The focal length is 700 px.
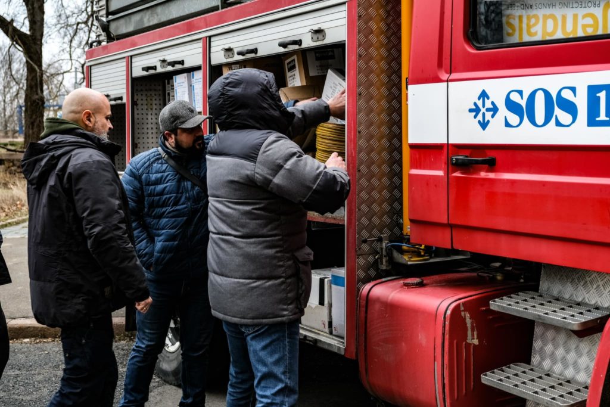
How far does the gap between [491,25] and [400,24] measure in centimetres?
62

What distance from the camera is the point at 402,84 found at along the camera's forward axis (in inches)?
125

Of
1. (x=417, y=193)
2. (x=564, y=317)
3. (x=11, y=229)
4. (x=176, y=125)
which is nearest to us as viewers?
(x=564, y=317)

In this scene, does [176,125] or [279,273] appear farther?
[176,125]

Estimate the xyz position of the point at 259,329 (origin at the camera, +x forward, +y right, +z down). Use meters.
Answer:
(2.76, -0.18, 0.50)

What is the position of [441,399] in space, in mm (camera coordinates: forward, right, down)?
(2697, 529, 759)

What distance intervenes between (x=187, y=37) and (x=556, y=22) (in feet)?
8.23

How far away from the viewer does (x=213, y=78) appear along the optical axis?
4199mm

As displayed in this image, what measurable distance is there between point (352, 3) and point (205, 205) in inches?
49.1

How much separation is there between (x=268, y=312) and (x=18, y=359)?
325 cm

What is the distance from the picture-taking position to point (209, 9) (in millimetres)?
4258

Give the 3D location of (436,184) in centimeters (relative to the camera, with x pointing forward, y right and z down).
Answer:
(284, 54, -8)

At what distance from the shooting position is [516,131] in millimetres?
2555

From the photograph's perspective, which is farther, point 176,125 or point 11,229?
point 11,229

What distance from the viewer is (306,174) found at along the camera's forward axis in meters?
2.60

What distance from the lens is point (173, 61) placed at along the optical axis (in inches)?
177

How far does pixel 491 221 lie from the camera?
2664 millimetres

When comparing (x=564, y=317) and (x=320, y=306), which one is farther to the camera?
(x=320, y=306)

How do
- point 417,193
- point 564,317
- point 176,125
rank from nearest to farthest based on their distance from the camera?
point 564,317, point 417,193, point 176,125

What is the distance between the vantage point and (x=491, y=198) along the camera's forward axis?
2650 mm

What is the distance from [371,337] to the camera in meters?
3.04

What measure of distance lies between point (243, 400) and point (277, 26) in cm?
184

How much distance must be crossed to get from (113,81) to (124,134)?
2.11 feet
